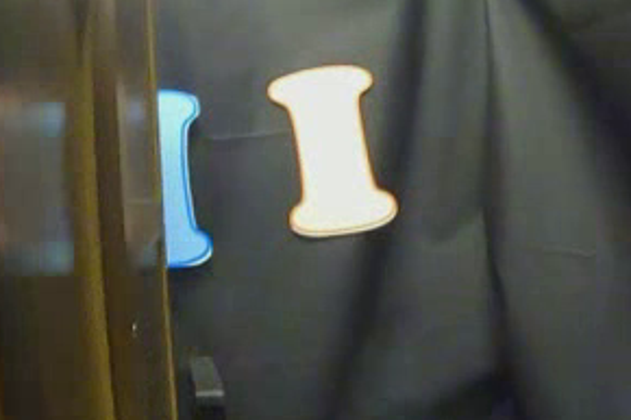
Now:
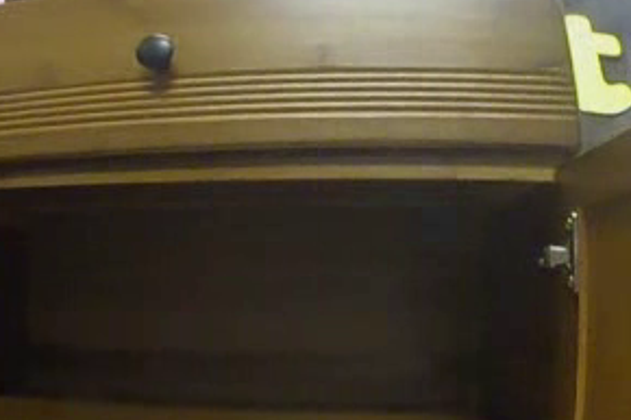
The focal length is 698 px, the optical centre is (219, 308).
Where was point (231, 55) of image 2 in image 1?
out of view
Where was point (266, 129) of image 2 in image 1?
out of view
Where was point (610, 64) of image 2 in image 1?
out of view
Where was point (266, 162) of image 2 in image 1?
out of view
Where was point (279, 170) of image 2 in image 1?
out of view
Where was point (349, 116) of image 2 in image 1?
out of view
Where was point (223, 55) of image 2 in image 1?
out of view
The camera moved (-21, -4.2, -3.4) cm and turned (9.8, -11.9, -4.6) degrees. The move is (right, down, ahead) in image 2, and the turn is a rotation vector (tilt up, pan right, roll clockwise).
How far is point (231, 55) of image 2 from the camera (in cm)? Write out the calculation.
Match in image 1: out of view, so can't triangulate
Estimated depth ≈ 43.0 cm
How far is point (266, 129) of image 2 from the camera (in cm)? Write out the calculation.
Match in image 1: out of view, so can't triangulate
Estimated depth ≈ 42.0 cm
